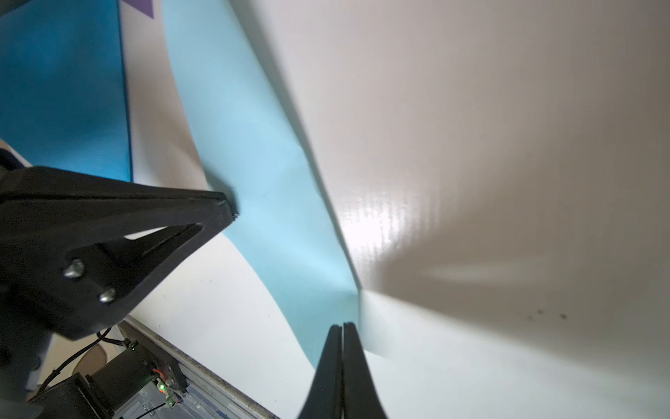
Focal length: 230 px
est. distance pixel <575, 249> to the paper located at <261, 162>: 0.111 m
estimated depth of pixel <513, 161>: 0.064 m
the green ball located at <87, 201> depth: not found
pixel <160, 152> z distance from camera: 0.151 m
